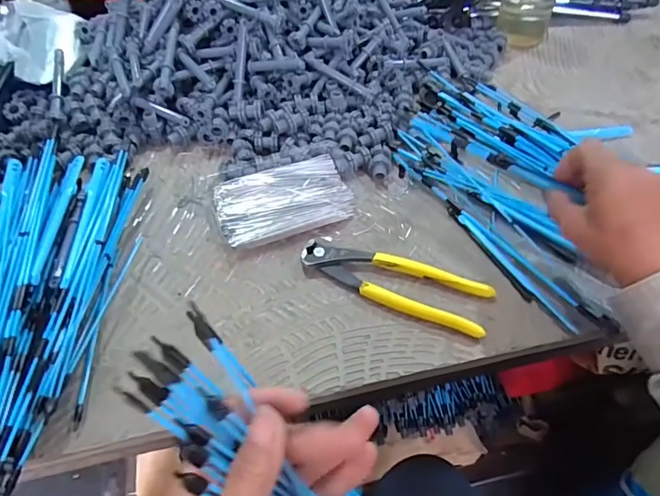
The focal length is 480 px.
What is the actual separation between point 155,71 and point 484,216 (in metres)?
0.391

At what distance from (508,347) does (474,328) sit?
30 mm

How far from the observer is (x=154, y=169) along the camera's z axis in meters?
0.522

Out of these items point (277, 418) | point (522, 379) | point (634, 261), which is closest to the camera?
point (277, 418)

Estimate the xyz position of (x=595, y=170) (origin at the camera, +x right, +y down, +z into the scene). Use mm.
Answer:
(192, -56, 345)

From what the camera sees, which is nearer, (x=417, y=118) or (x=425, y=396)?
(x=417, y=118)

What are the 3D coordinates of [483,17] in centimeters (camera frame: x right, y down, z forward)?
(21.5, -32.4, 67.1)

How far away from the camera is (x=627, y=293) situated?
33.1 cm

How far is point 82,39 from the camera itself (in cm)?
57.3

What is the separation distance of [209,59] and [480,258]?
37.9 cm

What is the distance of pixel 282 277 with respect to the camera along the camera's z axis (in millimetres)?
429

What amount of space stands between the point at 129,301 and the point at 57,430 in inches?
4.40

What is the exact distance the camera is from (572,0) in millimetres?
671

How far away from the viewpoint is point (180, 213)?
18.92 inches

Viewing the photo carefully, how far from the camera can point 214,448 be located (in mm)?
216

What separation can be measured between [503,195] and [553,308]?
5.01 inches

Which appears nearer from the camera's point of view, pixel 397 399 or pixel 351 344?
pixel 351 344

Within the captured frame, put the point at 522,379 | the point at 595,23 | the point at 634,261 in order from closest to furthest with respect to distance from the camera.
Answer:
the point at 634,261
the point at 595,23
the point at 522,379

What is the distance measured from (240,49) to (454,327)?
378 millimetres

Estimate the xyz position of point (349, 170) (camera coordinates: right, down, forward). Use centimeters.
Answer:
(2.0, -8.0, 48.9)

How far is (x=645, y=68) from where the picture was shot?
60.9cm

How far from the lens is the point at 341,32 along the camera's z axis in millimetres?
577
